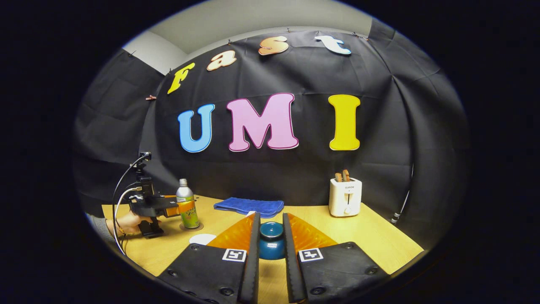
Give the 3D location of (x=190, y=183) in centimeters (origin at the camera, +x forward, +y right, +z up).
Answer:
(87.5, -60.8, -24.0)

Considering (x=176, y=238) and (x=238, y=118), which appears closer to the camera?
(x=176, y=238)

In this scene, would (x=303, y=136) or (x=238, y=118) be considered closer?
(x=303, y=136)

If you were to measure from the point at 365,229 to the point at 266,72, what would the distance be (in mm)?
1022

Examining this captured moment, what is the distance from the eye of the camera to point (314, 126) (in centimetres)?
63.2

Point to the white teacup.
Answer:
[201,239]

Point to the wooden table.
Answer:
(371, 240)

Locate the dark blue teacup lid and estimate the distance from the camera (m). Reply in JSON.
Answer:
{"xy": [271, 240], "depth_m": 0.092}

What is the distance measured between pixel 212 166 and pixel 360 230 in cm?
86.2

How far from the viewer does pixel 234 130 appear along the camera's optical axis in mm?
747

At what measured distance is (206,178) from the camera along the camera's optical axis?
32.82 inches

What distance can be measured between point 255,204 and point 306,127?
21.39 inches

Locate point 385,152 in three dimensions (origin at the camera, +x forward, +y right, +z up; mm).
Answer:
(495, 571, 21)

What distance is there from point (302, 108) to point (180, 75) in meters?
1.309

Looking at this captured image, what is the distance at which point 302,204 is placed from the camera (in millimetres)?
704

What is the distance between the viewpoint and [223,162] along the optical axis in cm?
78.6

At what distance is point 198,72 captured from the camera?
84.1cm

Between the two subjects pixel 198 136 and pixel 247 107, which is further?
pixel 198 136

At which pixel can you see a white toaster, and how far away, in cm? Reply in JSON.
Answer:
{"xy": [346, 196], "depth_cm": 44.7}

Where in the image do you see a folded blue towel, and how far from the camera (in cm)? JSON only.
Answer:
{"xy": [248, 207], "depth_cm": 68.2}

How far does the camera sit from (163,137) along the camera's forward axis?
2.956 ft

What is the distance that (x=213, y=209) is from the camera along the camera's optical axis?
681 mm
